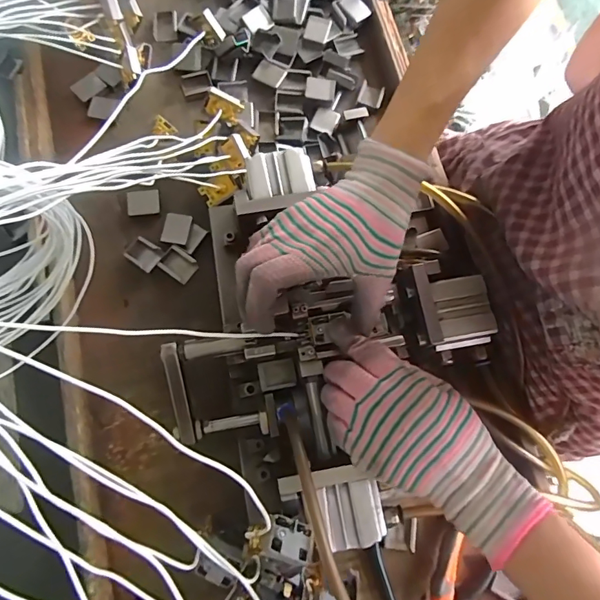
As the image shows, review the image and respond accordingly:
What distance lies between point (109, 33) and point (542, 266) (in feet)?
1.596

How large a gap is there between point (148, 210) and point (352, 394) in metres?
0.276

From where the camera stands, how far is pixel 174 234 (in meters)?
0.423

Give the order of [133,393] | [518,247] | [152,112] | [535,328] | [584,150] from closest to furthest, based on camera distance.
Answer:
1. [584,150]
2. [518,247]
3. [535,328]
4. [133,393]
5. [152,112]

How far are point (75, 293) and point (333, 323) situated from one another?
225 mm

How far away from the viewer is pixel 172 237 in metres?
0.422

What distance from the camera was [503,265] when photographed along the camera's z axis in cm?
36.4

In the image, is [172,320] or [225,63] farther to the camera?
[225,63]

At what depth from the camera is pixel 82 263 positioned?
356 mm

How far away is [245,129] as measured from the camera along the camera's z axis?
0.441 metres

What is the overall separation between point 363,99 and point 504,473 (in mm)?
394

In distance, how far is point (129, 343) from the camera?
410 mm

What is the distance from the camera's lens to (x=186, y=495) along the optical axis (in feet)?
1.257

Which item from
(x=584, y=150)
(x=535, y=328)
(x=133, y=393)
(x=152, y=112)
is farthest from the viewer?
(x=152, y=112)

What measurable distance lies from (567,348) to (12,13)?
21.60 inches

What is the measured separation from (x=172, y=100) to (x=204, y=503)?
0.412 m

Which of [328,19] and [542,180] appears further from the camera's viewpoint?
[328,19]

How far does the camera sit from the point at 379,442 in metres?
0.290

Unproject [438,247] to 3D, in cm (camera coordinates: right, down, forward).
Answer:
(13.7, -5.2, 42.9)

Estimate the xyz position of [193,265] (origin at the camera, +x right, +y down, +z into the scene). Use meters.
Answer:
(-0.108, -0.035, 0.429)

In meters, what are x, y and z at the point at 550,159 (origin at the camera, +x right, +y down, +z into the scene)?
(0.195, -0.110, 0.336)

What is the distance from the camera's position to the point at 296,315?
34.5 centimetres

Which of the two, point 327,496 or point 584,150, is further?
point 327,496
